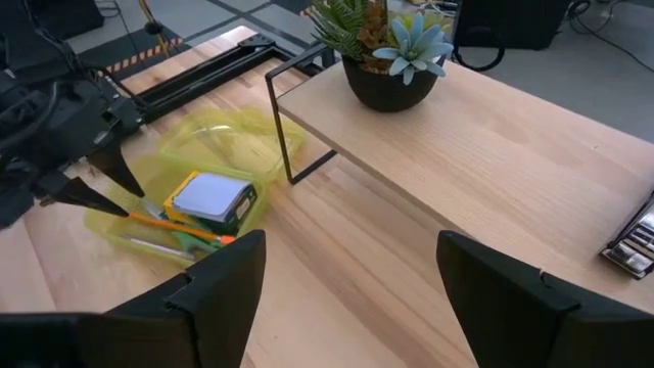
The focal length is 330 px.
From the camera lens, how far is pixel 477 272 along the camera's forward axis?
0.08 metres

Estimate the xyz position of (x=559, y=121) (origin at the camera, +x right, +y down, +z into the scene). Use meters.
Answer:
(0.234, -0.065, 0.326)

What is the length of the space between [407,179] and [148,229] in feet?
1.18

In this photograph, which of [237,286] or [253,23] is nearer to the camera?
[237,286]

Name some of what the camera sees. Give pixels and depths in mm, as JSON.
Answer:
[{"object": "raised shelf", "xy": [491, 153], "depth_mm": 305}]

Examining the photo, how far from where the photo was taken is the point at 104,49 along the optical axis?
106.72 inches

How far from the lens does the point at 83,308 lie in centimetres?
39.3

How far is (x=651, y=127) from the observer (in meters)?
1.66

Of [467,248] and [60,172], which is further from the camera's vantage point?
[60,172]

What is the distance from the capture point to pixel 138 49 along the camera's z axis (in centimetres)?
265.4

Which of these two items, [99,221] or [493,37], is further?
[493,37]

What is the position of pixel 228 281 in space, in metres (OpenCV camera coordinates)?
(-0.021, 0.021, 0.074)

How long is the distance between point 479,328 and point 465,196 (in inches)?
8.32

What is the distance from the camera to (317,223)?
448mm

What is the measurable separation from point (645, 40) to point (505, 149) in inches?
109.87

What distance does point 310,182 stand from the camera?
1.622 ft

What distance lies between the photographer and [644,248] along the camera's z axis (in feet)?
0.69

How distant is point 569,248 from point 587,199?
0.06 metres
